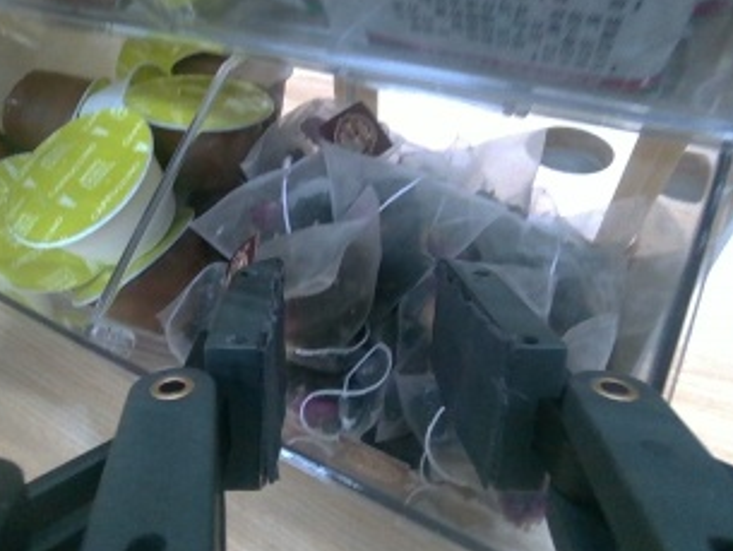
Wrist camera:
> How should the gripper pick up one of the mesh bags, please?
Gently, without tearing the mesh.
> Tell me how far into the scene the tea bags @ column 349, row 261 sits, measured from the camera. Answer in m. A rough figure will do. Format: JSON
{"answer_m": 0.15}
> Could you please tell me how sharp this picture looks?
The picture looks somewhat soft and grainy, with little fine detail.
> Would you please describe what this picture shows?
A dark two-fingered gripper reaches toward a clear container holding mesh tea bags with strings, next to a group of capsules with green lids.
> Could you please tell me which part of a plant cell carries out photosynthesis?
The chloroplast.
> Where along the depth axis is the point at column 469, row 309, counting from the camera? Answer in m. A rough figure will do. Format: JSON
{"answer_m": 0.09}
